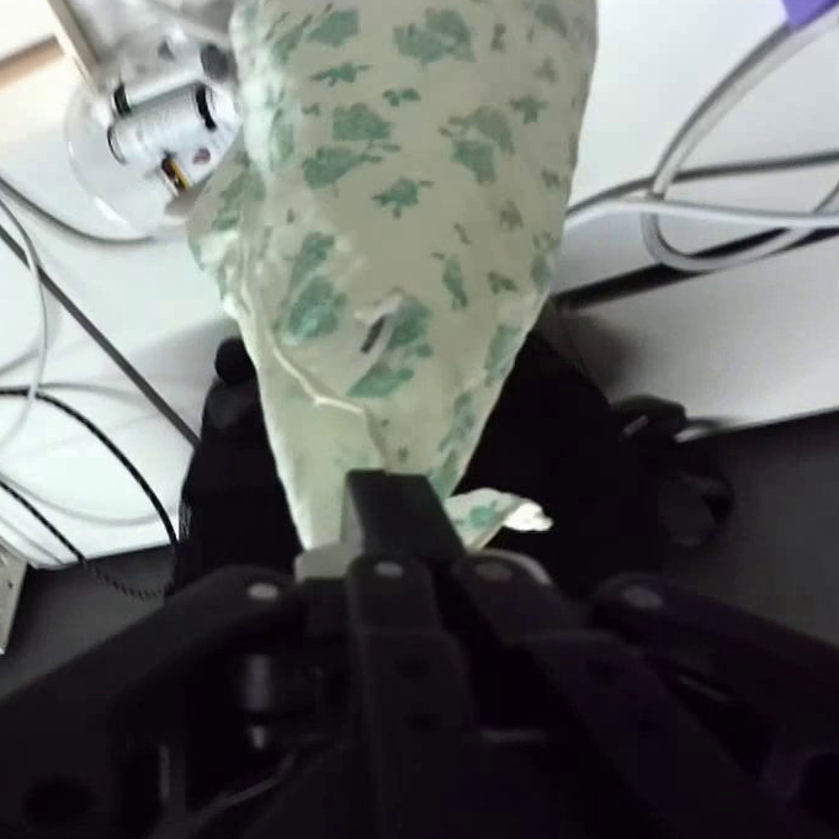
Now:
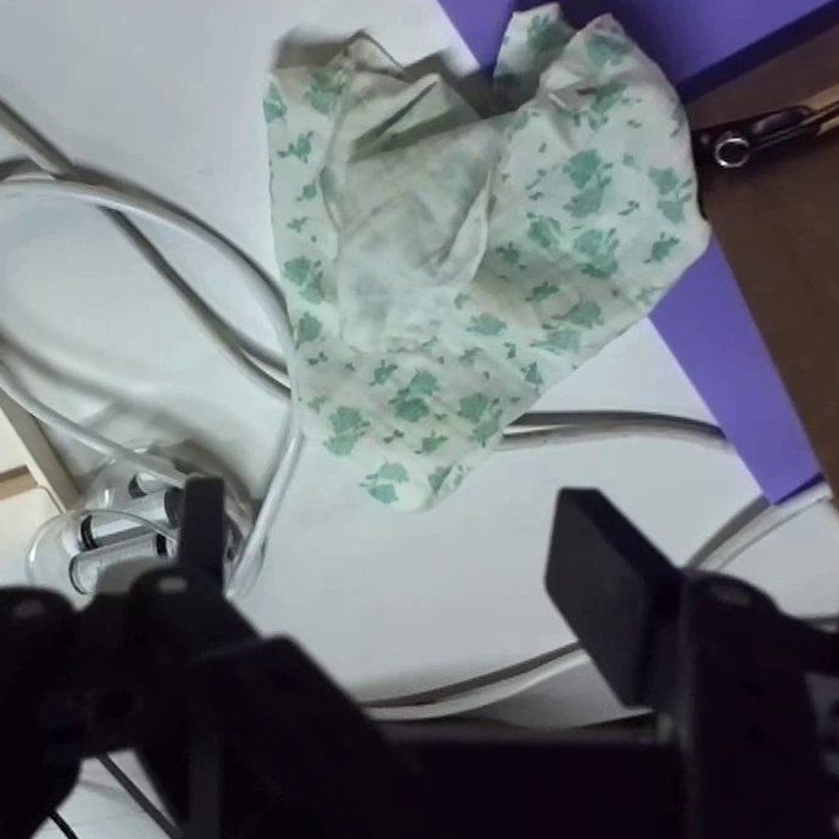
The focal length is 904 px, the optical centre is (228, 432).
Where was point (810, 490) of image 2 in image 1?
[834, 7]
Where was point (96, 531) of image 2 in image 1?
[131, 98]
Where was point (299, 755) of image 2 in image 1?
on the gripper
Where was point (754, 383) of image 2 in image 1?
out of view
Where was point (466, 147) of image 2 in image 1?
out of view
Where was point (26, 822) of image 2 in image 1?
on the gripper
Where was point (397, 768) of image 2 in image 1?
on the gripper
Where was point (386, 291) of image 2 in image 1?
out of view
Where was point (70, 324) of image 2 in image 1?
out of view
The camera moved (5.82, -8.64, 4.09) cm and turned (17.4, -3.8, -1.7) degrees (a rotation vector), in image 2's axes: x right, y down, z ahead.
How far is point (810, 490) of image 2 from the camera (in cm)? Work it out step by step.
Match in image 1: (834, 7)
Lens distortion: small
Without the rotation = (834, 7) rotated by (-17.4, 3.8, 1.7) degrees = (875, 315)
Shift in y = 315 - 490 = -175 px
Pixels from centre = 315 - 432 = -117 px
Depth = (focal length · move down - pixels from centre · move ahead) / shift = (904 · (-8.64) - (-117) · 4.09) / (-175) = (-7810.56 - (-478.53)) / (-175) = -7332.03 / (-175) = 41.9 cm
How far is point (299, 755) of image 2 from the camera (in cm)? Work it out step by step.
Match in image 1: it moves with the camera, so can't triangulate
Depth by eye ≈ 8.4 cm
